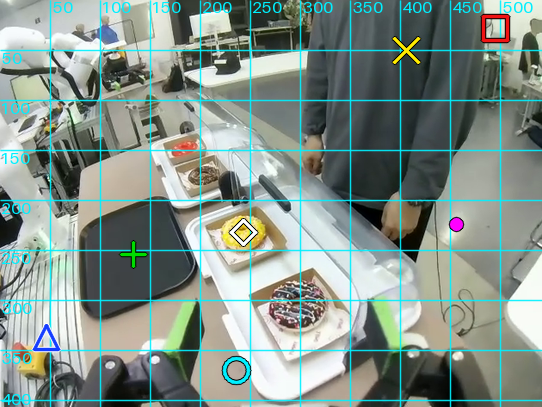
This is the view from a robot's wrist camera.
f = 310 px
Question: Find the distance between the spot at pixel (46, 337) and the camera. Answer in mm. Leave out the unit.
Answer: 624

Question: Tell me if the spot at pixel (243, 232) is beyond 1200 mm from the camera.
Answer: nope

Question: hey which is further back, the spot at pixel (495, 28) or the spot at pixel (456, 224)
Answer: spot at pixel (495, 28)

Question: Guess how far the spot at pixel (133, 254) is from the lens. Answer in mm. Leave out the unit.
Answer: 653

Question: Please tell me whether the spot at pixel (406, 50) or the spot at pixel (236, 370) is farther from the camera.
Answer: spot at pixel (406, 50)

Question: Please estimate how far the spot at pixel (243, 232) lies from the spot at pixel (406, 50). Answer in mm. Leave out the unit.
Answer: 493

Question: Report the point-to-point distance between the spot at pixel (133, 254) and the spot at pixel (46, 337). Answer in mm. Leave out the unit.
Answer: 384

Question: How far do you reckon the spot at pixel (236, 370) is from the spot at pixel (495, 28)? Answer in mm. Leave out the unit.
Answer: 5544

